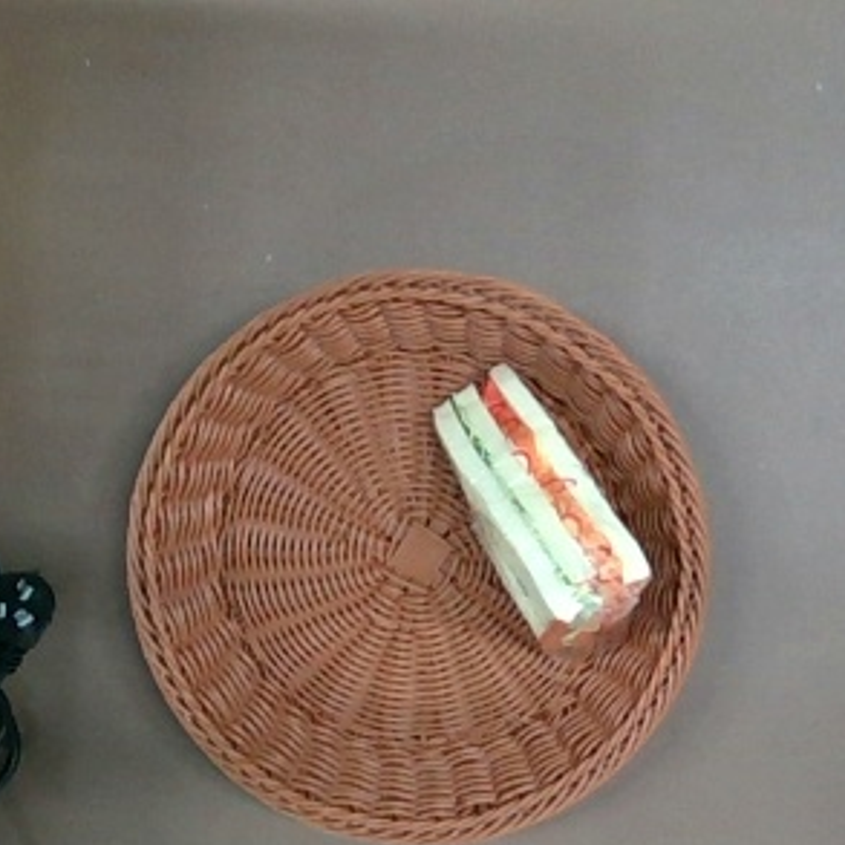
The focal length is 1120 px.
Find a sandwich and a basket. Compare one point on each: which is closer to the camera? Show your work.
Sandwich: pixel (543, 503), depth: about 51.4 cm
Basket: pixel (286, 667), depth: about 60.5 cm
Comparison: 51.4 < 60.5
Closer: sandwich
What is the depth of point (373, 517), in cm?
59.1
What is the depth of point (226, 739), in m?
0.580
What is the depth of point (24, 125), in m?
0.583
